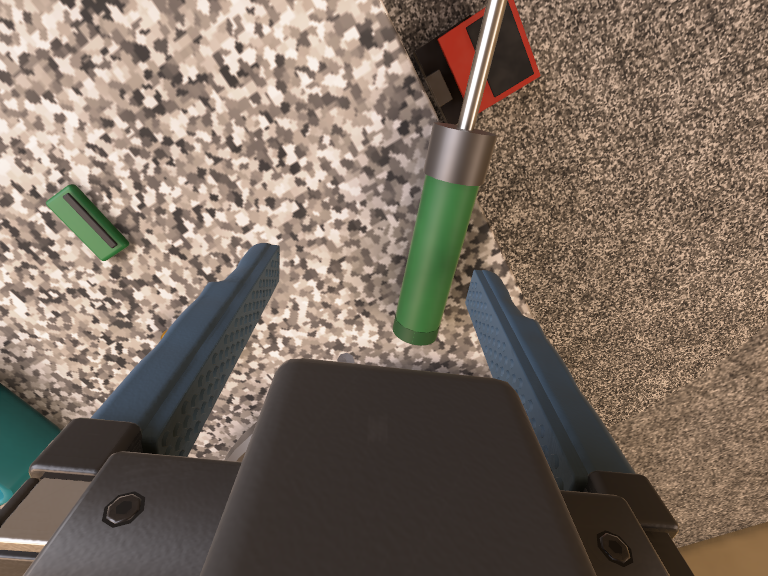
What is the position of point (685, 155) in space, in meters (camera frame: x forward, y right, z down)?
(0.904, 0.691, -0.304)

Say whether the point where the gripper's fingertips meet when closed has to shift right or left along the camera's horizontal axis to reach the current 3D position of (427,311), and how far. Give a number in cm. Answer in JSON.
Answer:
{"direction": "right", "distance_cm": 2.5}

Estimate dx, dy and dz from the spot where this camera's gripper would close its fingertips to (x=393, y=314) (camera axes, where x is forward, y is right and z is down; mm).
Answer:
(52, 9, 20)

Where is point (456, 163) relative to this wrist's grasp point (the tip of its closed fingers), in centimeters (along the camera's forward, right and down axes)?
(-1.1, 3.2, -4.4)

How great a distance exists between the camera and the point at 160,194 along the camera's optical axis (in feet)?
0.622

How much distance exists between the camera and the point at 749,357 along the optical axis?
1.166 m

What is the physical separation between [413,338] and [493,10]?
0.140 m

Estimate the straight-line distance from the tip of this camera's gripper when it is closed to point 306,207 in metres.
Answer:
0.054

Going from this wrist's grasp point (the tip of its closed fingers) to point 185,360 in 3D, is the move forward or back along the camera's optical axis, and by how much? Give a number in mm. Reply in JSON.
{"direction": "back", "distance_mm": 76}

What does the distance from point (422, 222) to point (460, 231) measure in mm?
17

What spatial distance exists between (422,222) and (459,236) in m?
0.018

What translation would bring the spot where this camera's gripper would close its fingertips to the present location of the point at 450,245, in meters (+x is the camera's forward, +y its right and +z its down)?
(0.008, 0.033, -0.013)

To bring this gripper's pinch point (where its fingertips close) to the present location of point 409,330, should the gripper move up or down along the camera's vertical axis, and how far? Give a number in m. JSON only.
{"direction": "down", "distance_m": 0.027}

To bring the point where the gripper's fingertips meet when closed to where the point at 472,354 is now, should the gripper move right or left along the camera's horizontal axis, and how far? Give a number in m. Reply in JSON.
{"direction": "right", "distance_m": 0.056}

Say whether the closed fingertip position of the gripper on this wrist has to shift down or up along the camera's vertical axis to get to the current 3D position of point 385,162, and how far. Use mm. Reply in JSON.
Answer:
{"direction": "up", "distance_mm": 53}

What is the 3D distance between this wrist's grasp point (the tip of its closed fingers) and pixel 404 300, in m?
0.033

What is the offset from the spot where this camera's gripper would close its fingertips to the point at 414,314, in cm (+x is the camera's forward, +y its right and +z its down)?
(2.5, 1.8, 1.9)

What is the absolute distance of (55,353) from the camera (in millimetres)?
232

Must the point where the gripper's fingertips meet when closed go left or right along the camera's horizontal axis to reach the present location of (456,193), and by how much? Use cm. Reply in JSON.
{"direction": "right", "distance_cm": 3.4}

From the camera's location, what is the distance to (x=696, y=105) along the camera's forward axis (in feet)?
2.812
